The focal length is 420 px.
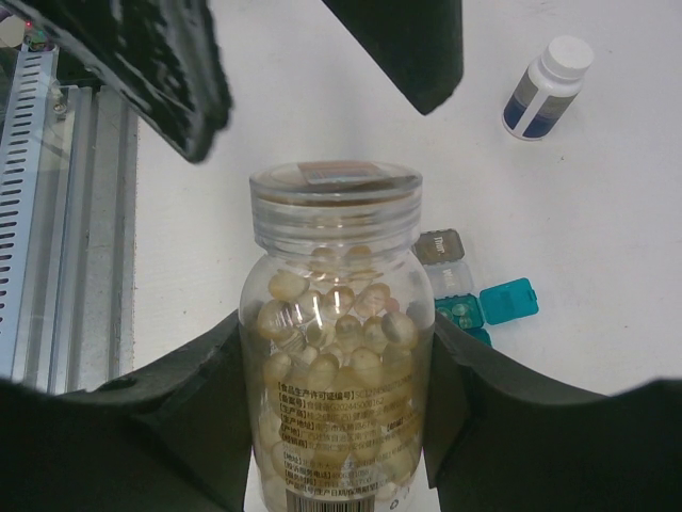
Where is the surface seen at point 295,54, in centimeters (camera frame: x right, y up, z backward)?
(-5.1, 22.1, -44.8)

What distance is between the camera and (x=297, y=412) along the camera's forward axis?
0.091 m

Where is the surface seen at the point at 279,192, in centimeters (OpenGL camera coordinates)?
(-1.2, 1.3, -8.1)

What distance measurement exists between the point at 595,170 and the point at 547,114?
0.262 ft

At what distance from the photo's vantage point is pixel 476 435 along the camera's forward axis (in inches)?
2.95

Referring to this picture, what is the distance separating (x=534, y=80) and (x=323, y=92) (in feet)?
0.660

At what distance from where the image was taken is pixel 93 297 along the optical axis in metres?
0.337

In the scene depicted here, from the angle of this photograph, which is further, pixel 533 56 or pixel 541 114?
pixel 533 56

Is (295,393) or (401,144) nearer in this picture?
(295,393)

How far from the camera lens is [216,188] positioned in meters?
0.378

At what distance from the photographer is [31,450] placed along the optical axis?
42 mm

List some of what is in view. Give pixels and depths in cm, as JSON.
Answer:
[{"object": "teal container", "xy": [508, 302], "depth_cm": 31.2}, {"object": "grey container", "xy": [439, 249], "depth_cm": 34.0}, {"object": "white bottle", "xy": [546, 88], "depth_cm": 36.0}]

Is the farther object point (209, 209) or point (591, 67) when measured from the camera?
point (591, 67)

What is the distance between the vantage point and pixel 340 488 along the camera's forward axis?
98mm

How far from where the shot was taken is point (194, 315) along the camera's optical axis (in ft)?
1.091

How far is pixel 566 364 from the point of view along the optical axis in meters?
0.331

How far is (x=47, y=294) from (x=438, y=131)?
38.1 cm

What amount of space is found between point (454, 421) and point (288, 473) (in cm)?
4.1
